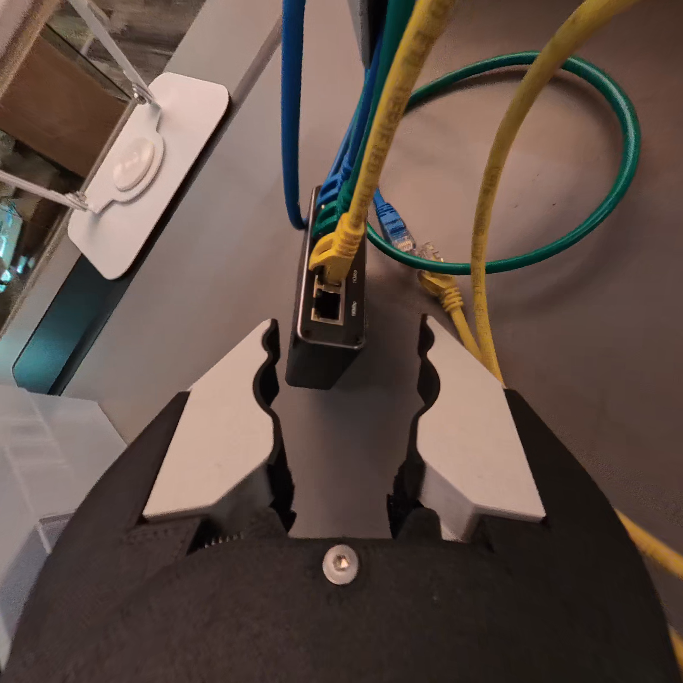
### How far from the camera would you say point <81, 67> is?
Close to 189.9 centimeters.

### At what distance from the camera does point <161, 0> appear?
It's about 227.5 centimeters away.

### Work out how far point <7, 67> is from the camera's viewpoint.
Approximately 20.9 centimeters.

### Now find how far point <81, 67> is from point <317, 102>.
Estimated: 261.3 centimeters.

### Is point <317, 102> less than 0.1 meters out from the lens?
No.

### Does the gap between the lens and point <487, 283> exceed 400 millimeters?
No.

